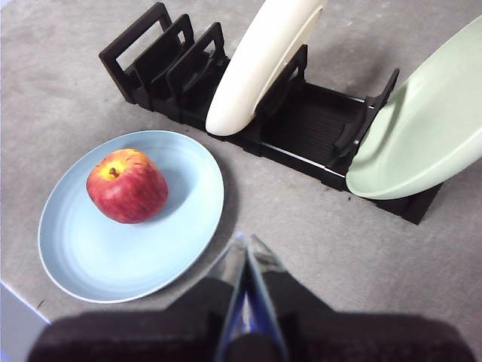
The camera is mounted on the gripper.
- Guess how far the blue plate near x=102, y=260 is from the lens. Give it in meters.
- approx. 0.346 meters
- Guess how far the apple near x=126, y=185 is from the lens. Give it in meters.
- approx. 0.314 meters
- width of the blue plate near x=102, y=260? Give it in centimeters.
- approx. 19.8 centimeters
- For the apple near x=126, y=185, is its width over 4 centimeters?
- yes
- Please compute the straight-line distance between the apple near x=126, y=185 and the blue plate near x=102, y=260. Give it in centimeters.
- approx. 9.0 centimeters
